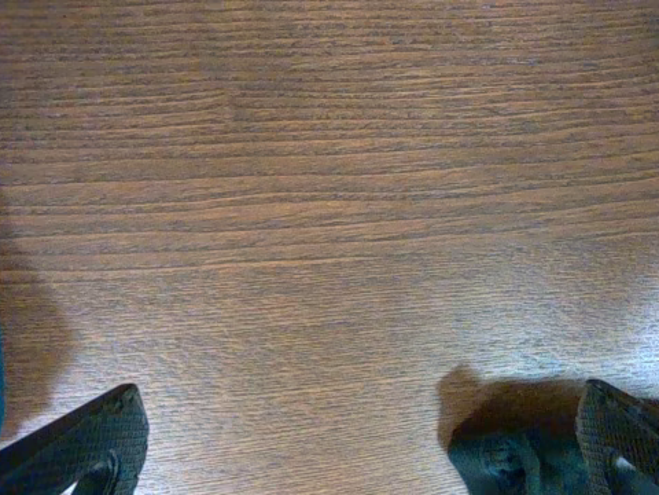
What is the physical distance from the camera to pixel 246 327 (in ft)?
0.574

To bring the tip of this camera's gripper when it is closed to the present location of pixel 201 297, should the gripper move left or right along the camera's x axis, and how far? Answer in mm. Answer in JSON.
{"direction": "left", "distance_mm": 55}

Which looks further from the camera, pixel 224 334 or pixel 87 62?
pixel 224 334

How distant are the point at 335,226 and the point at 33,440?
0.113 metres

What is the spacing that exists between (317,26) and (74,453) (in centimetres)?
13.7

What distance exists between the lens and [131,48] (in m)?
0.151

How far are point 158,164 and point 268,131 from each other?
0.040m

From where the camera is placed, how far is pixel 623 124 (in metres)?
0.160

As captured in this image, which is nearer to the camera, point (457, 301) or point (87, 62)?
point (87, 62)

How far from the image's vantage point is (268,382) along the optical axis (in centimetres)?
18.1

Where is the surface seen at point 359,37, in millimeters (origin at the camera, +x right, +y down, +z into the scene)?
(10, -72, 152)

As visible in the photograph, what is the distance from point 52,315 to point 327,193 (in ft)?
0.364

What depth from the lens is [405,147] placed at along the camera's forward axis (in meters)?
0.160

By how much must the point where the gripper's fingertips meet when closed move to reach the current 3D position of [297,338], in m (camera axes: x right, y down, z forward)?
(-0.019, 0.002, 0.082)

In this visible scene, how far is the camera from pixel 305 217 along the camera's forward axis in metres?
0.166

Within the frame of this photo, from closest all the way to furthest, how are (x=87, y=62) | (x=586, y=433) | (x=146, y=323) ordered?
1. (x=586, y=433)
2. (x=87, y=62)
3. (x=146, y=323)

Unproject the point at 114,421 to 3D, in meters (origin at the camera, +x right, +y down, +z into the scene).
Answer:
(-0.041, 0.033, 0.087)

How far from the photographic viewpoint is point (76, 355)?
0.176m

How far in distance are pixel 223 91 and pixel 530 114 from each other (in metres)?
0.110

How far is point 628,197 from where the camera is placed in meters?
0.166

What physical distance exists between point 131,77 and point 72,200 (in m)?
0.047

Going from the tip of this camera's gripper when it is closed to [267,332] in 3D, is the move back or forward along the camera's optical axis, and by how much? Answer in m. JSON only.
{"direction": "forward", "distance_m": 0.081}

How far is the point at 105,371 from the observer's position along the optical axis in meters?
0.178

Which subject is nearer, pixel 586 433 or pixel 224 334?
pixel 586 433

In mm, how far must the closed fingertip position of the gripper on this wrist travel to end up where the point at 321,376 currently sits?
88

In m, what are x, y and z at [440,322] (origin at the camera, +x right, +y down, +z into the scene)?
(0.045, 0.030, 0.176)

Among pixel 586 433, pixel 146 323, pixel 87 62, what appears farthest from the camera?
pixel 146 323
